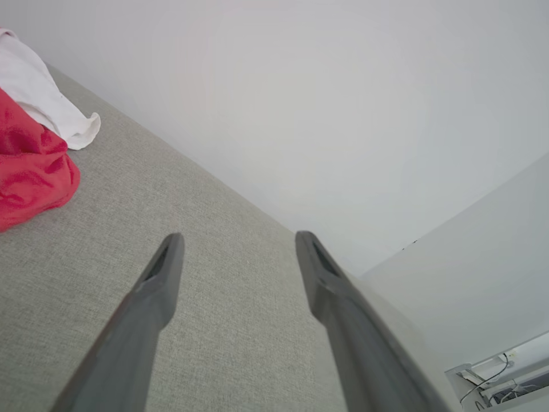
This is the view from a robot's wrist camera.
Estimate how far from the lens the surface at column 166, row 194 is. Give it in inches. 12 in.
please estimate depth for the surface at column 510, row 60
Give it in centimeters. 57 cm.
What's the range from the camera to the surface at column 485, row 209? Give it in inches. 34 in.
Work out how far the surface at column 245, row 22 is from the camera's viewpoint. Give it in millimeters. 463 mm.
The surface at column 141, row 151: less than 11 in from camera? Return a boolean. False
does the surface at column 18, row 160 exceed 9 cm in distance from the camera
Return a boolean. True
